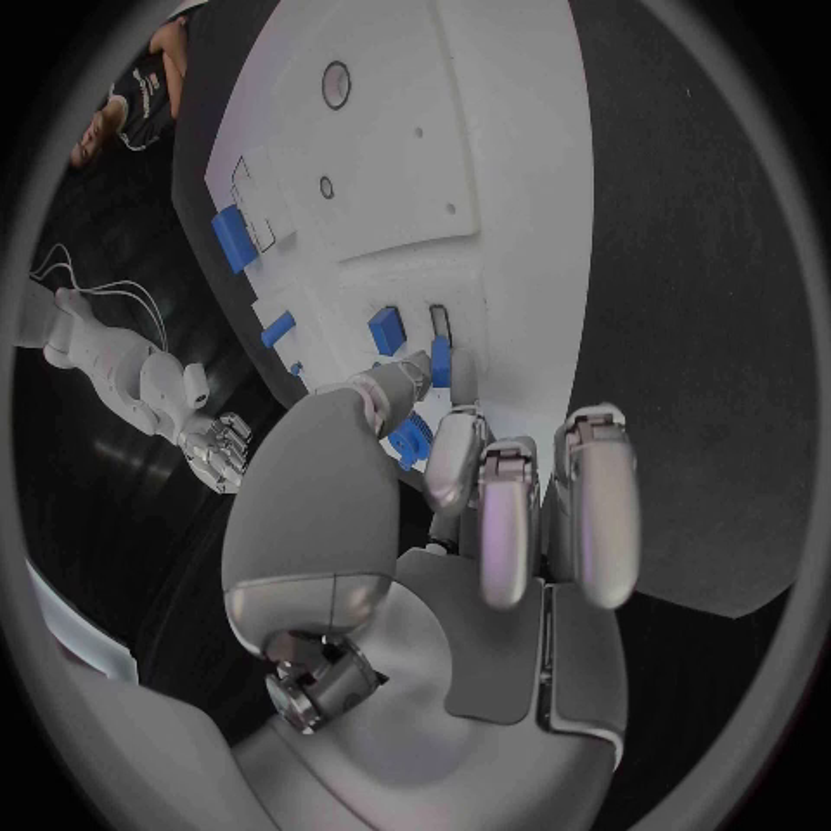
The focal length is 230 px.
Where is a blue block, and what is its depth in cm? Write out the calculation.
Location: (388, 329)
Edges: (373, 337), (402, 326)
Apparent span = √((402 - 373)² + (337 - 326)²) = 31 px
Real span ≈ 2.0 cm
Depth = focal length × real span / apparent span = 230 × 2.0 / 31 = 14.8 cm
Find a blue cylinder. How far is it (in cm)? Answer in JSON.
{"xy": [284, 321], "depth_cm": 21.6}
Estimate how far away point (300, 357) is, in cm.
27.4
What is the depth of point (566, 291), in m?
0.09
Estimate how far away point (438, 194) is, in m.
0.09
